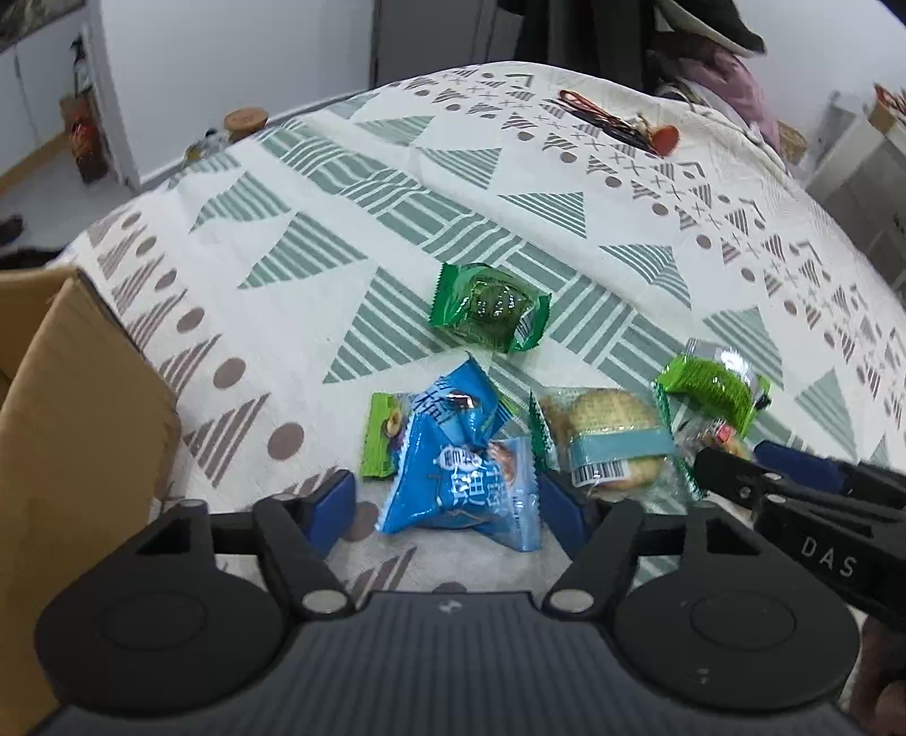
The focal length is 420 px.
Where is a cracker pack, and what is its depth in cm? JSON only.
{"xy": [609, 442], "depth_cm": 16.1}
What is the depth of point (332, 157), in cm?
29.9
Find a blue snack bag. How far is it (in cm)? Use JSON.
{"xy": [462, 473], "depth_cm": 14.6}
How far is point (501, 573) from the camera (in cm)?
14.4
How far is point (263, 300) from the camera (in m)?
0.213
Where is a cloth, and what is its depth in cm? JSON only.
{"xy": [396, 238], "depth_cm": 25.2}
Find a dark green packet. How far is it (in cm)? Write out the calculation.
Location: (489, 306)
Endpoints: (434, 290), (547, 326)
Size in the image = √((547 - 434)² + (326 - 290)²) = 119 px
Physical size ≈ 5.8 cm
Depth = focal length · physical size / size in the image = 420 · 5.8 / 119 = 20.5 cm
